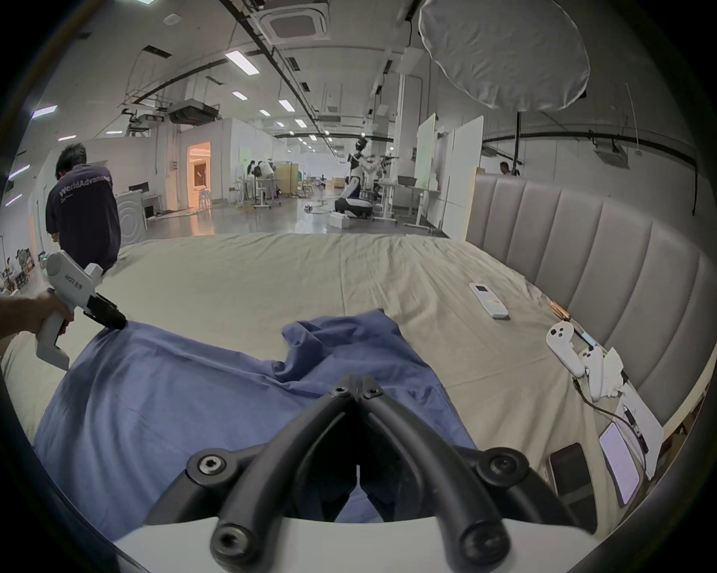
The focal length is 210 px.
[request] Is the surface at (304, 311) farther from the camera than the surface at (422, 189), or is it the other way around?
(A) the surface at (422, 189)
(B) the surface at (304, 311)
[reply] A
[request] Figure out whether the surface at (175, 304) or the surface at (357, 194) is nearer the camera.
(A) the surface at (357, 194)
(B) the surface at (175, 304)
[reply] B
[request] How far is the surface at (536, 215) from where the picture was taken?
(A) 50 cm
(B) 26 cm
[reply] A
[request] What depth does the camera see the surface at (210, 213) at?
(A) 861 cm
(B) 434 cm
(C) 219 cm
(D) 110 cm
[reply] B
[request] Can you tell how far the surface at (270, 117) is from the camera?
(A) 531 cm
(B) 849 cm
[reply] A
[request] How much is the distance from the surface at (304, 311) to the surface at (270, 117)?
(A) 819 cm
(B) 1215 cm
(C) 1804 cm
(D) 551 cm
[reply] A
